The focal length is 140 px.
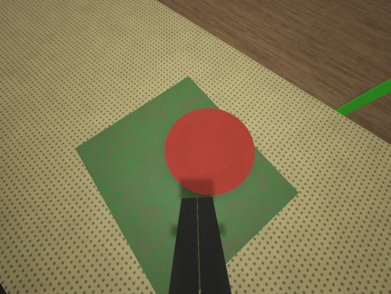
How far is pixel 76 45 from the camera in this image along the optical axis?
0.47m

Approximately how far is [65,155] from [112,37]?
40.6cm

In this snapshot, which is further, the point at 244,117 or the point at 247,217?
the point at 244,117

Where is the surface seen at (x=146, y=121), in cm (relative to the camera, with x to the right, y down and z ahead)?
(-13.2, -6.8, 38.5)

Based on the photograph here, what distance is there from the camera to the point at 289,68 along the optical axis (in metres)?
1.57

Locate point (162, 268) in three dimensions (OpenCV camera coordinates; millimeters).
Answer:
(-66, 244, 289)

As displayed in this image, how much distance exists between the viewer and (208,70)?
434 millimetres

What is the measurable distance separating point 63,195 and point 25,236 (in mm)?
101

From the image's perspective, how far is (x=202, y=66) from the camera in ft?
1.44

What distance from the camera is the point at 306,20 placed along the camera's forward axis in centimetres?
178.5

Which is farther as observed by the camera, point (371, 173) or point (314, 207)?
point (371, 173)

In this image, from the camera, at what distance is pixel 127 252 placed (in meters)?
0.30

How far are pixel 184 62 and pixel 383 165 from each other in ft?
1.92

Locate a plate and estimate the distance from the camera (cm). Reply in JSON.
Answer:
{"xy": [209, 151], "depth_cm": 35.5}

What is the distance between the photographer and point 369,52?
1627 millimetres

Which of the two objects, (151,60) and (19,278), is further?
(151,60)

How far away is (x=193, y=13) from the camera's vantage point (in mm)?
1834

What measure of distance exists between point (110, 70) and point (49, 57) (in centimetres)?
20.8
